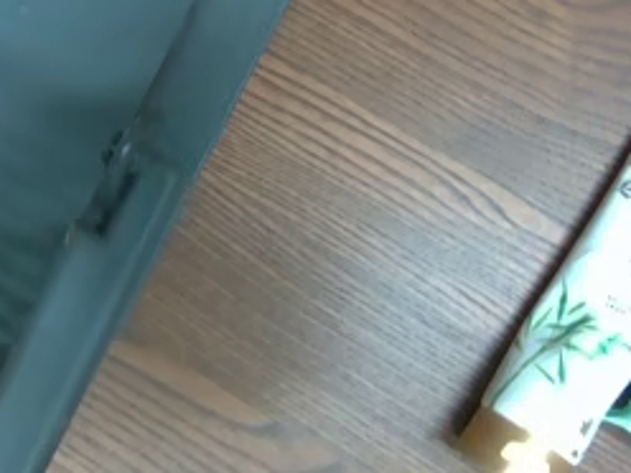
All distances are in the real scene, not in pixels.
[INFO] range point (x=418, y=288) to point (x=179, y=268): 12.4 centimeters.
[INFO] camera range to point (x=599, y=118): 44.2 centimeters.
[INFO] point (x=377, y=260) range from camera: 43.6 centimeters.
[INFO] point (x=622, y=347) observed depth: 40.7 centimeters.
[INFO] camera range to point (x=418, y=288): 43.7 centimeters.
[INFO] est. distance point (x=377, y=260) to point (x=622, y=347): 11.9 centimeters.
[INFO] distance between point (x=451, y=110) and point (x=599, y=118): 7.3 centimeters.
